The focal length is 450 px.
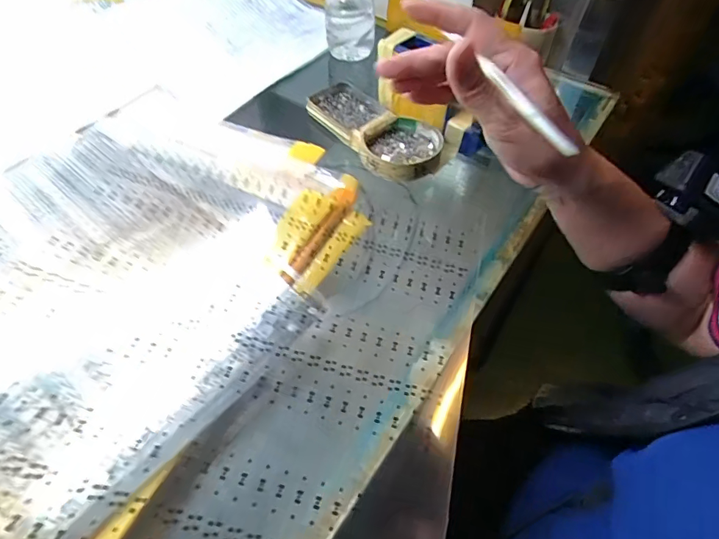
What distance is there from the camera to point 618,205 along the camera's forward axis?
0.309 meters

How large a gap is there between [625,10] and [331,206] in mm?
525

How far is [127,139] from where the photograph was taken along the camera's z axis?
17.14 inches

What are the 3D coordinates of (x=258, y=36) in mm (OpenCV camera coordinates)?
(-146, -337, 645)

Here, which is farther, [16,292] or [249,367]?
[16,292]

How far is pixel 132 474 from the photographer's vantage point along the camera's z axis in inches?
10.10

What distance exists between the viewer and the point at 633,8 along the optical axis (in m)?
0.594

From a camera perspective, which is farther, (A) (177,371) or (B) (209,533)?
(A) (177,371)

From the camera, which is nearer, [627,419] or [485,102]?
[485,102]

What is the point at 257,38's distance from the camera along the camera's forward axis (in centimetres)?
64.5

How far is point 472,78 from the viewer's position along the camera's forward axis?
259 mm

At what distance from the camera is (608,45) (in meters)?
0.640

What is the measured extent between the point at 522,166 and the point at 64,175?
39.5cm

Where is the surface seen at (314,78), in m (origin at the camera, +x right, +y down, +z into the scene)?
(-0.066, -0.280, 0.654)

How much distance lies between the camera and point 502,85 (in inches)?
10.45

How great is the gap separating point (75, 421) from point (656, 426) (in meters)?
0.347

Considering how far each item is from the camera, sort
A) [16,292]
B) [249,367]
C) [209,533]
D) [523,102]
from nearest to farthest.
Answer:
[209,533] < [523,102] < [249,367] < [16,292]

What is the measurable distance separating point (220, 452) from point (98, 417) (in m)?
0.082

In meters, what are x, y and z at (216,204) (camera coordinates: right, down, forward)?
(-0.114, -0.052, 0.356)

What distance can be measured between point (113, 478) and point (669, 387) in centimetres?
33.7

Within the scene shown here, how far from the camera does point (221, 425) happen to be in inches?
10.48

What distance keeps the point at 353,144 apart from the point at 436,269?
19.8 centimetres

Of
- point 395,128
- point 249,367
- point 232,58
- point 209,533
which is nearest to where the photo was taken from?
point 209,533
